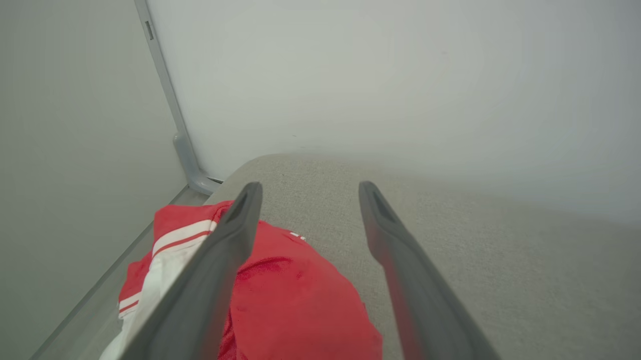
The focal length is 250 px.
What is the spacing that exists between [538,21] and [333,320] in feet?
1.61

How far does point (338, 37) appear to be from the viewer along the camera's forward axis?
17.58 inches

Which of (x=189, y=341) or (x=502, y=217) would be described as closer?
(x=189, y=341)

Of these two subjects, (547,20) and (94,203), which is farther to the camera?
(94,203)

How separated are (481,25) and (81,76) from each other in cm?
70.8

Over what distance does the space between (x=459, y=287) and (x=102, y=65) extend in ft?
2.31

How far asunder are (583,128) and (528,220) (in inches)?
8.83

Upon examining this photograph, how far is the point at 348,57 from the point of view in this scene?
461 millimetres

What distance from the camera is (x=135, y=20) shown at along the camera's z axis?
0.50 metres

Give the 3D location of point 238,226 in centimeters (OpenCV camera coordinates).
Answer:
(-2.6, 1.8, 8.0)

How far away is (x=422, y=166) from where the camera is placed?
21.20 inches

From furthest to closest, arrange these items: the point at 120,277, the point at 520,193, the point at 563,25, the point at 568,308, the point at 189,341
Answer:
1. the point at 120,277
2. the point at 520,193
3. the point at 563,25
4. the point at 568,308
5. the point at 189,341

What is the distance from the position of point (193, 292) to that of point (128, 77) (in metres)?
0.65

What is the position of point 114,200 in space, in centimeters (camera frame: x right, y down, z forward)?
(-47.7, 6.6, 55.8)

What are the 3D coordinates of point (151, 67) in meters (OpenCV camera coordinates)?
(-0.393, -0.248, 0.566)

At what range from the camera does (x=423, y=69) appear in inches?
16.95

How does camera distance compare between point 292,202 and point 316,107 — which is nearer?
point 292,202

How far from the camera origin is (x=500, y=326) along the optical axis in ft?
0.72

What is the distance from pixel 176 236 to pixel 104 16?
0.52 m

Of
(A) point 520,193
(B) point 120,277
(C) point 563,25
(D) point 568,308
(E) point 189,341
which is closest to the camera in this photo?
(E) point 189,341

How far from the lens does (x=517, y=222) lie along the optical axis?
332mm

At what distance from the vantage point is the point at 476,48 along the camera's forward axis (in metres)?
0.39

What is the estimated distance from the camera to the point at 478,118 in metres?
0.45
